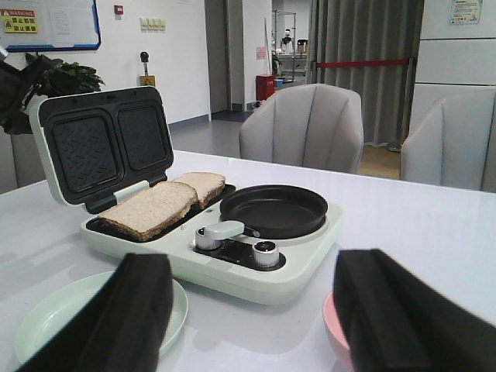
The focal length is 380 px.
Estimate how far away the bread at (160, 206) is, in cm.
58.5
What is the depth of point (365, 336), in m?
0.080
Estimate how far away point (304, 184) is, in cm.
88.9
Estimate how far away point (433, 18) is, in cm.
286.8
